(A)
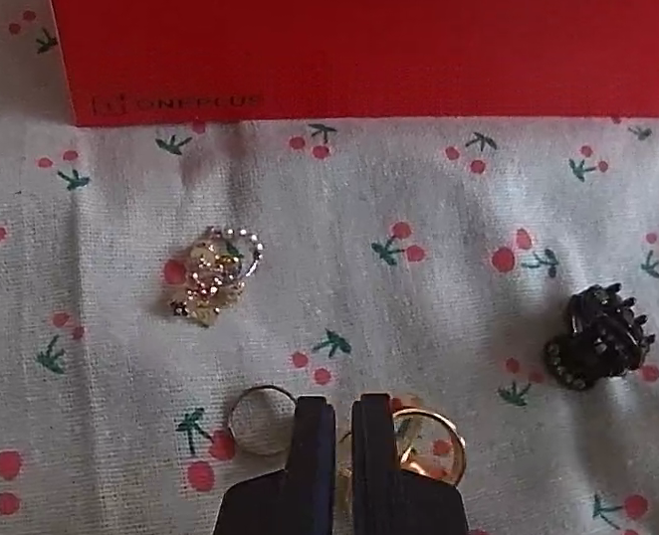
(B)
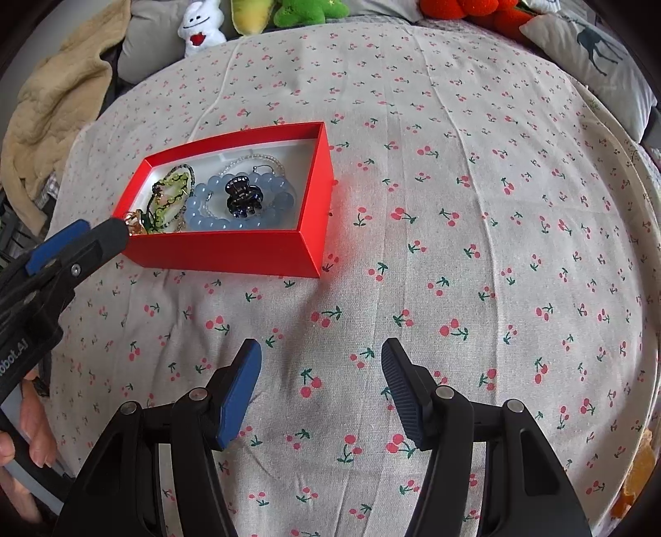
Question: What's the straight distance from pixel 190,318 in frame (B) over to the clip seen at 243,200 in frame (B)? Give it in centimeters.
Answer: 9.7 cm

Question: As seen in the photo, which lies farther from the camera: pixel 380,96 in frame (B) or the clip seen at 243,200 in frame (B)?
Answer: pixel 380,96 in frame (B)

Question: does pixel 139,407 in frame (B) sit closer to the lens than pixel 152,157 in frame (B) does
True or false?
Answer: true

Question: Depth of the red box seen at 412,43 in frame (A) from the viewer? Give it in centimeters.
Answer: 15.5 cm

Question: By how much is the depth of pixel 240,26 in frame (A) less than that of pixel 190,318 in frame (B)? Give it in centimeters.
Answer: 2.9 cm

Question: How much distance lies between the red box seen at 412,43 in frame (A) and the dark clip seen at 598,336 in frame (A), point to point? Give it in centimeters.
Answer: 8.0 cm

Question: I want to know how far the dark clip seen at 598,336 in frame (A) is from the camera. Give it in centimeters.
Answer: 16.4 cm

